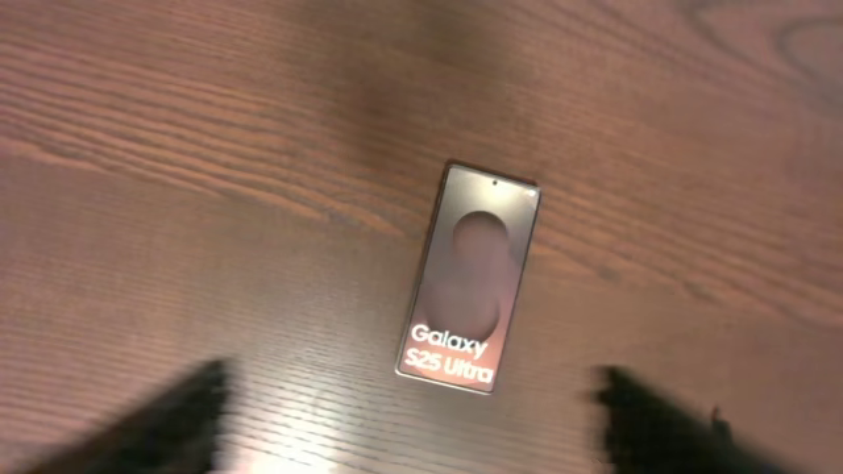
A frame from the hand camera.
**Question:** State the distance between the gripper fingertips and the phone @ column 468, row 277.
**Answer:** Around 236 millimetres.

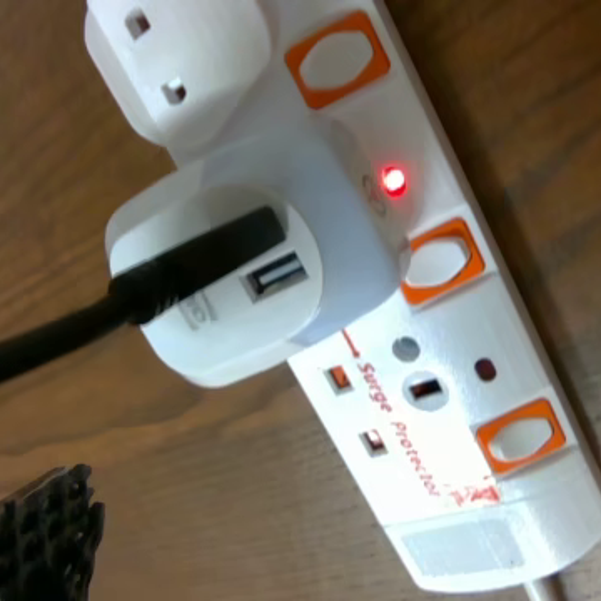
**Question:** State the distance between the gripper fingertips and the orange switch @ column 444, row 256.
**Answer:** Around 68 millimetres.

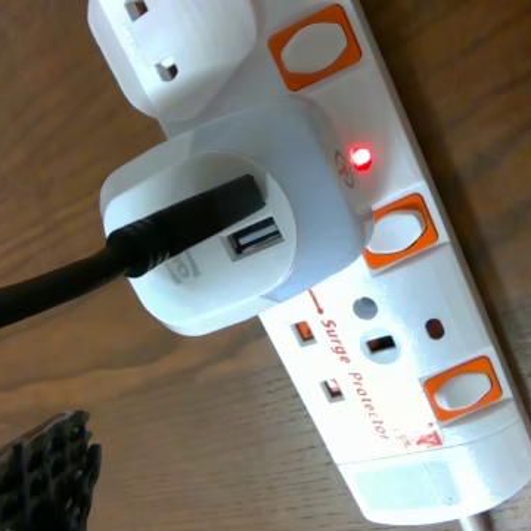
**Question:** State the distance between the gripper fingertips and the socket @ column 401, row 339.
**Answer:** Around 59 millimetres.

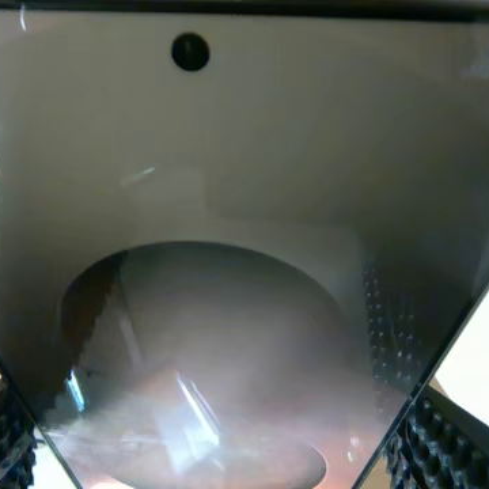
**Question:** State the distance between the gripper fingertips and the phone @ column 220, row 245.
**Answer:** Around 41 millimetres.

